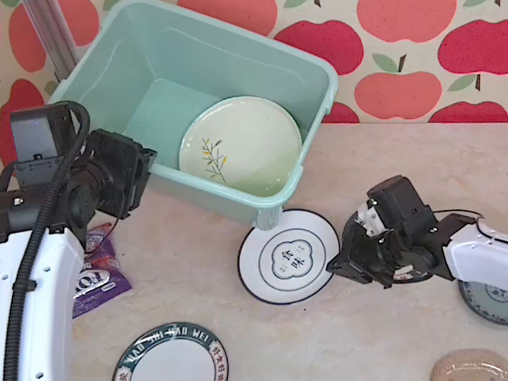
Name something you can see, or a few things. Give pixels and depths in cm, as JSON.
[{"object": "mint green plastic bin", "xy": [149, 69], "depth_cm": 95.7}, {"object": "cream plate with flower sprig", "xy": [247, 143], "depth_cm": 95.0}, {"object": "purple Fox's candy bag", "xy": [101, 277], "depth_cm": 96.6}]
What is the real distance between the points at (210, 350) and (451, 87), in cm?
72.0
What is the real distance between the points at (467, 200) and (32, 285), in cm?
82.9
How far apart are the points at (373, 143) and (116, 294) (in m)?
0.592
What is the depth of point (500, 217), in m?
1.098
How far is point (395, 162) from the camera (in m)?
1.193
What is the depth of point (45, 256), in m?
0.485
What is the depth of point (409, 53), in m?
1.133
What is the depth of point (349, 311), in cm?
96.3
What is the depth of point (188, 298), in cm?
98.1
